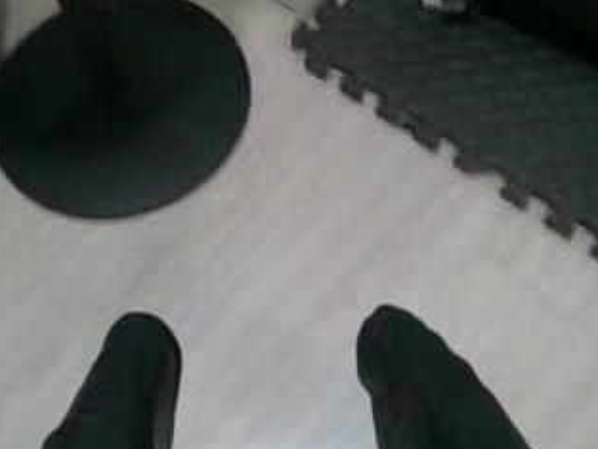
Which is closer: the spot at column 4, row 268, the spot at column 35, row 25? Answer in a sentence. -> The spot at column 4, row 268 is closest.
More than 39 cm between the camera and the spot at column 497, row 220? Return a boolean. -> True
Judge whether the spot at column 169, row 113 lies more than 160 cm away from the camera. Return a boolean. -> False
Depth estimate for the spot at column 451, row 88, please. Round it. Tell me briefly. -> 91 cm.
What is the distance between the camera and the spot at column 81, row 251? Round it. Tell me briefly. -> Close to 85 cm.
